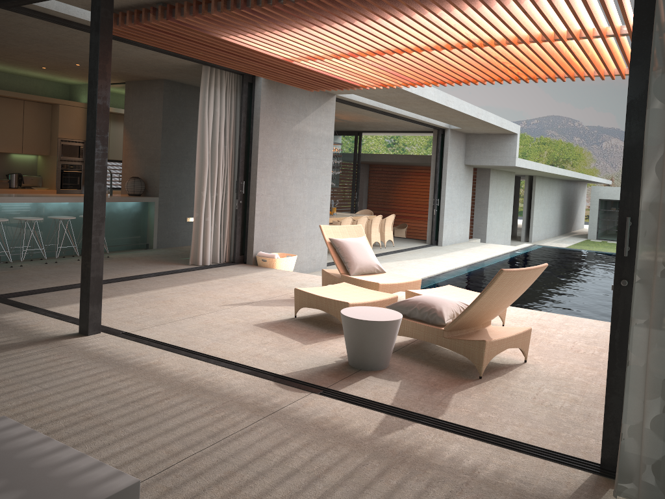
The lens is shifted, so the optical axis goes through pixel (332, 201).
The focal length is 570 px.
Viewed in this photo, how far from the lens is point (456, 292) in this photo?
6.07m

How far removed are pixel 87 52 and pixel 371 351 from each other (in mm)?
6140

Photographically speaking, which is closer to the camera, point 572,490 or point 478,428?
point 572,490

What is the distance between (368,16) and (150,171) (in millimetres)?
6418

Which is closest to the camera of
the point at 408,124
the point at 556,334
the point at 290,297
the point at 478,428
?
the point at 478,428

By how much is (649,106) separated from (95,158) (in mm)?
3907

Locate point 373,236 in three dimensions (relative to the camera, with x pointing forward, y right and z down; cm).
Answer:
(1402, 101, 85)

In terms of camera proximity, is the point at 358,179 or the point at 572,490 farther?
the point at 358,179

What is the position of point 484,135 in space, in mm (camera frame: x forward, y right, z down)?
(16767, 4449, -1923)

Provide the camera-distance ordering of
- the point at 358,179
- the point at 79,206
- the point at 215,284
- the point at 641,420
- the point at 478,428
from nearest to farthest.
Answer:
the point at 641,420 → the point at 478,428 → the point at 215,284 → the point at 79,206 → the point at 358,179

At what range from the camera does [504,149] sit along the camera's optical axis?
16458 millimetres

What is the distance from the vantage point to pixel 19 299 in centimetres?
585

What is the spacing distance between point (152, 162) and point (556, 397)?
800cm

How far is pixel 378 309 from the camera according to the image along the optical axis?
14.9ft

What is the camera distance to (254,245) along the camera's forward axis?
8.92m

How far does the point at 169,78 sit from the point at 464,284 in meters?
6.22

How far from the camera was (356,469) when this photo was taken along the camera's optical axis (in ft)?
9.01

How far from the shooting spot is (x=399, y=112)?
13008mm

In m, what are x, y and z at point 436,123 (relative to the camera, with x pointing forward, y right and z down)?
(14.99, 2.72, -2.02)

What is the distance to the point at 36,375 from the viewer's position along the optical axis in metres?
3.73

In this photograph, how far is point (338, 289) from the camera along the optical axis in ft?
19.4

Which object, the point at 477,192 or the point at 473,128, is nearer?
the point at 473,128

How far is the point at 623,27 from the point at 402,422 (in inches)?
156
